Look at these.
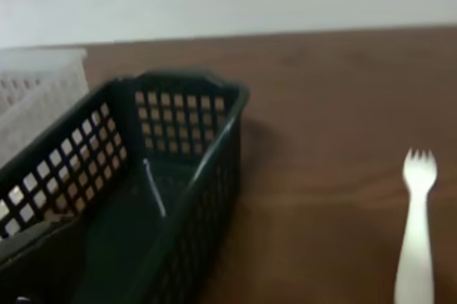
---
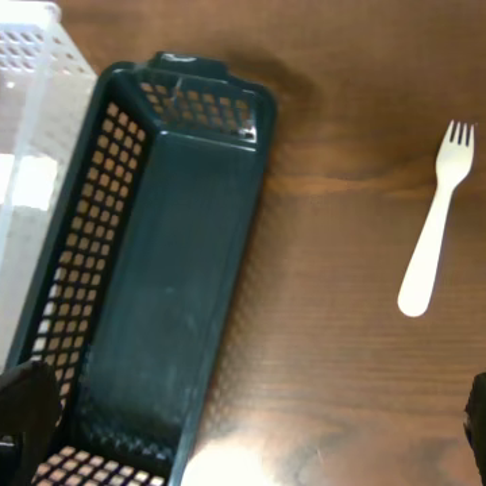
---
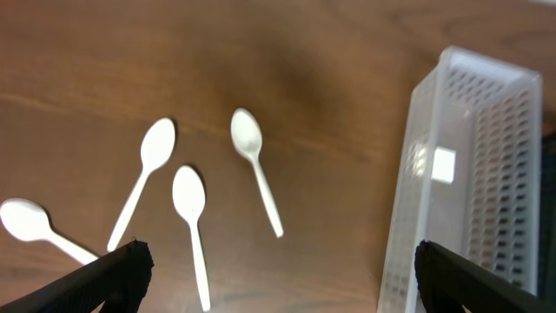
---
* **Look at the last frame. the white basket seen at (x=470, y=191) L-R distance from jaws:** Right by 10.6 inches.
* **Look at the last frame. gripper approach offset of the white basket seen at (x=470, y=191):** 10.4 inches.
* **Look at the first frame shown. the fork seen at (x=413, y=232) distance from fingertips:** 8.9 inches.
